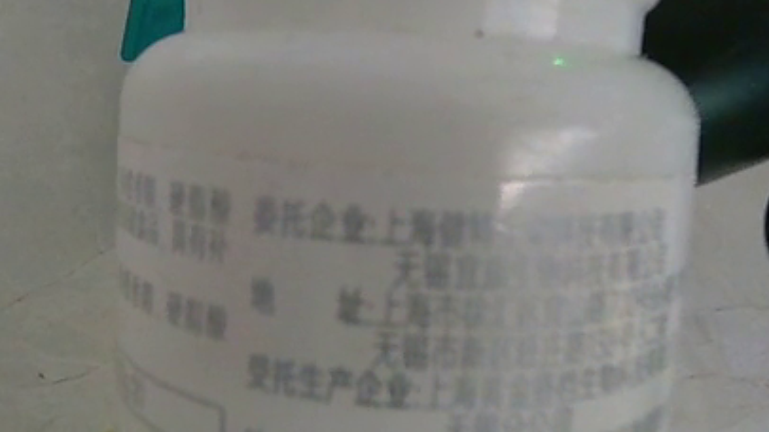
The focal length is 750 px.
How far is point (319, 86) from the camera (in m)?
0.049
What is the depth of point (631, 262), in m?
0.054
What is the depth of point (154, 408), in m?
0.057
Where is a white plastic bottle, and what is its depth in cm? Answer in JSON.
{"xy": [406, 152], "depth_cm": 4.8}
